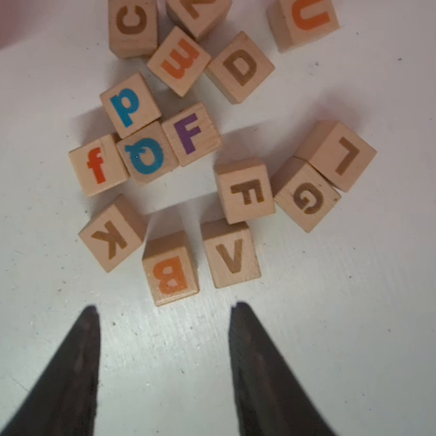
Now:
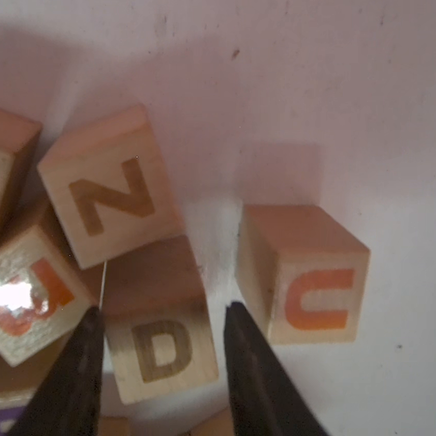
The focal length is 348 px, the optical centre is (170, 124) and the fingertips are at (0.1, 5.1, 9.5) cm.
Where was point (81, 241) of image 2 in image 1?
[192, 23]
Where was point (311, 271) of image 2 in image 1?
out of view
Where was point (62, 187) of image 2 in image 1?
[177, 3]
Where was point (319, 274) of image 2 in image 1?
out of view
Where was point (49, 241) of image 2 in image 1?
[181, 30]
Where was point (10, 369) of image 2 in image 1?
[181, 100]
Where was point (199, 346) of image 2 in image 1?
[259, 57]
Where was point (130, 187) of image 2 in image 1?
out of view
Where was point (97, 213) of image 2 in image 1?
[194, 8]
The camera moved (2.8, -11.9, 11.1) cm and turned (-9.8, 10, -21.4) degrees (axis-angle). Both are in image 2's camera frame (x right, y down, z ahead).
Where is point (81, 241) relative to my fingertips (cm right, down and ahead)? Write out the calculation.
In image 1: (192, 23)
Lens distortion: small, but non-square pixels can throw off triangulation
Depth by eye ≈ 9.1 cm
Right of the camera ≈ -2.3 cm
Down from the camera ≈ 2.8 cm
From the fingertips = (right, down, depth) − fingertips = (-2.3, 2.8, 9.1) − (0.1, 5.1, 9.5) = (-2.4, -2.3, -0.4) cm
Between the fingers? no
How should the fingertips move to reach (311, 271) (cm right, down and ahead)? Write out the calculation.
In image 1: out of view, so can't triangulate
Depth by eye ≈ 10.0 cm
Right of the camera ≈ 4.1 cm
Down from the camera ≈ 3.9 cm
From the fingertips = (right, down, depth) − fingertips = (4.1, 3.9, 10.0) − (0.1, 5.1, 9.5) = (4.0, -1.2, 0.5) cm
Between the fingers? maybe
